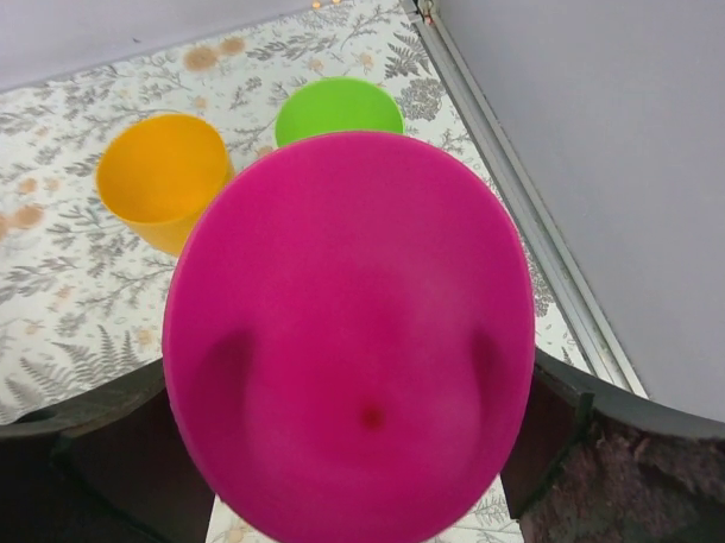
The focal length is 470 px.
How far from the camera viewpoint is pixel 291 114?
31.2cm

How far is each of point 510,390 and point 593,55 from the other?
371 mm

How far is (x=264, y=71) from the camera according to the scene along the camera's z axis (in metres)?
0.536

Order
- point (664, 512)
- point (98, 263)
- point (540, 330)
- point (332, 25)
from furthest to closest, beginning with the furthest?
point (332, 25), point (98, 263), point (540, 330), point (664, 512)

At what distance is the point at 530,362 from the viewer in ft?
0.293

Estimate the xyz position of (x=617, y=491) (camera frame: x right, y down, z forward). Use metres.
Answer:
(0.030, 0.026, 0.053)

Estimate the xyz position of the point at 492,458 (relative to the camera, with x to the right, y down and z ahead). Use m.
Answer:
(0.026, 0.038, 0.094)

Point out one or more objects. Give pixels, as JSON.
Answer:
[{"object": "pink wine glass", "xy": [352, 342]}]

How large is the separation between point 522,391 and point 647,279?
361 millimetres

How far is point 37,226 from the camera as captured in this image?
0.467m

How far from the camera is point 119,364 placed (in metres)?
0.412

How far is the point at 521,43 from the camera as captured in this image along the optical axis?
0.456 meters

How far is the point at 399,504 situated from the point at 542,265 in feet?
1.229

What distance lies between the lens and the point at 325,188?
0.380 ft

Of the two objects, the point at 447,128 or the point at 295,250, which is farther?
the point at 447,128

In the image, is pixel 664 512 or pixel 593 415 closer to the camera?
pixel 664 512

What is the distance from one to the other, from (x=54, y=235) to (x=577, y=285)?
52.1 cm

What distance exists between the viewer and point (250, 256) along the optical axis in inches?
4.45
